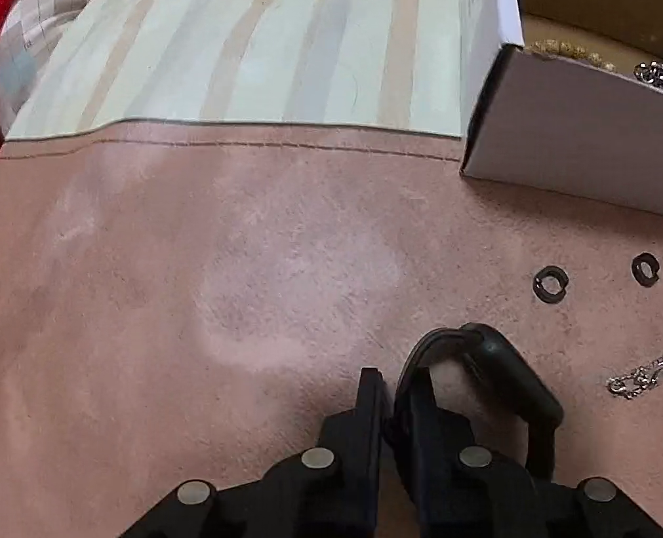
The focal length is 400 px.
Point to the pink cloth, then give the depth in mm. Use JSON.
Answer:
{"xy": [191, 289], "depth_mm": 139}

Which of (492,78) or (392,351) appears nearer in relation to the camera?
(492,78)

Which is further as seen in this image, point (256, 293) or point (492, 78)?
point (256, 293)

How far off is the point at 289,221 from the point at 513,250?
0.080m

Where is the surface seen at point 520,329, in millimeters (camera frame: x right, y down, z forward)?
(63, 21, 124)

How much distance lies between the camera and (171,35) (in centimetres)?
18.0

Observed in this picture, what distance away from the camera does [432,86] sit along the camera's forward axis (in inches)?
6.05

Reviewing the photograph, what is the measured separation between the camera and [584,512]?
0.177ft

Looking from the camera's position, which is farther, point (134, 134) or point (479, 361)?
point (134, 134)

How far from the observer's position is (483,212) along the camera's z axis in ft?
0.448

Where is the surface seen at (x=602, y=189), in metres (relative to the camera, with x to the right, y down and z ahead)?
(0.101, -0.031, 0.125)

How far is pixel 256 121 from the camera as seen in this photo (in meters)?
0.156

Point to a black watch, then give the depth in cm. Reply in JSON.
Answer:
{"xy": [509, 373], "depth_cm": 10.1}

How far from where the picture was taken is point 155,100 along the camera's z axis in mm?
166

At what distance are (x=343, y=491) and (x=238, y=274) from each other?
8.6cm

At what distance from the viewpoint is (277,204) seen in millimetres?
145

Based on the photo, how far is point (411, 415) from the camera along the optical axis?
98 millimetres

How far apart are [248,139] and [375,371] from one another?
0.102 metres

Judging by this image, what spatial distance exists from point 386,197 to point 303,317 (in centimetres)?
5.1

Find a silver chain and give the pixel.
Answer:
(660, 73)
